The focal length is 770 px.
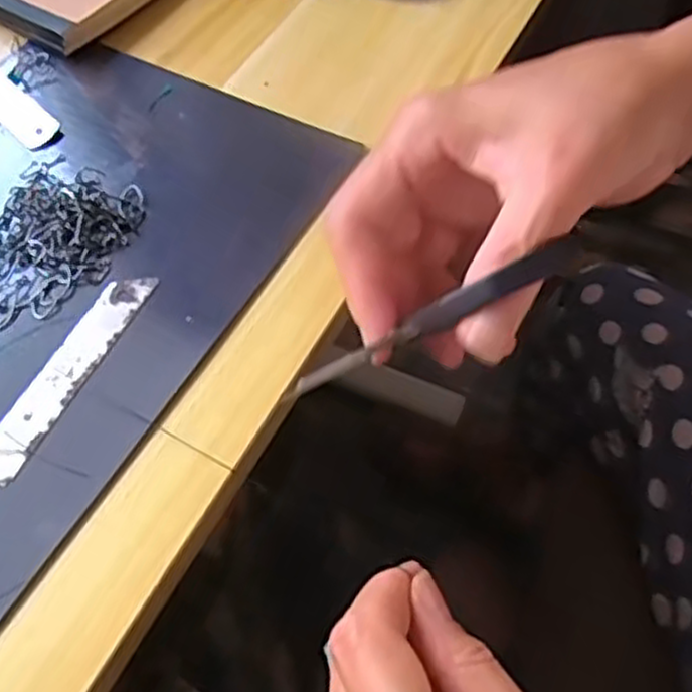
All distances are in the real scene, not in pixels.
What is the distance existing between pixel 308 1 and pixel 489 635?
88.6 centimetres

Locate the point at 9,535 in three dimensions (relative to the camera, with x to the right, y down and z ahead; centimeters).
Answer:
(-11.3, 6.3, 26.5)

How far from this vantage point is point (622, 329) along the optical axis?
63.1 centimetres

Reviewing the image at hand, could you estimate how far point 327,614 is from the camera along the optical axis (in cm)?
103.0

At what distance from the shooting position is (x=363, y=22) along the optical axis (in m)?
0.40

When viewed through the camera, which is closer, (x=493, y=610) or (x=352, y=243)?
(x=352, y=243)

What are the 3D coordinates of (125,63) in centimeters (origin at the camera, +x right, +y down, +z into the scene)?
(-11.5, -14.6, 38.6)

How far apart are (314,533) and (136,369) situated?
80.0 cm

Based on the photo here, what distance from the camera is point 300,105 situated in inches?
14.44

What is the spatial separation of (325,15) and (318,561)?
794 mm

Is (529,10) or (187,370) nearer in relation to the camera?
(187,370)

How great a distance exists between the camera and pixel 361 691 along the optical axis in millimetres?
228

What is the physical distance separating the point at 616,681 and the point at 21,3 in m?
1.02

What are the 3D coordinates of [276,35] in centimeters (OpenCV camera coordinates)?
(-3.7, -16.2, 38.9)

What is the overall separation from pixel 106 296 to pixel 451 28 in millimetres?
225

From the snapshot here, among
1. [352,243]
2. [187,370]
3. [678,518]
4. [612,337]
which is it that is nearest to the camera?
[352,243]

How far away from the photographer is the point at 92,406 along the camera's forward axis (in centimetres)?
28.9

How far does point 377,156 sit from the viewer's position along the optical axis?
259 millimetres

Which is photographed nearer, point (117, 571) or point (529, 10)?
point (117, 571)

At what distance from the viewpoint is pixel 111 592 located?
10.24 inches

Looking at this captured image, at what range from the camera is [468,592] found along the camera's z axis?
1.08 meters

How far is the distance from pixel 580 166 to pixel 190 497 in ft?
0.55

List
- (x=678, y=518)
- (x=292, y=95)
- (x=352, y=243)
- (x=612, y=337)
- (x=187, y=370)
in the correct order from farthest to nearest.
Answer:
1. (x=612, y=337)
2. (x=678, y=518)
3. (x=292, y=95)
4. (x=187, y=370)
5. (x=352, y=243)
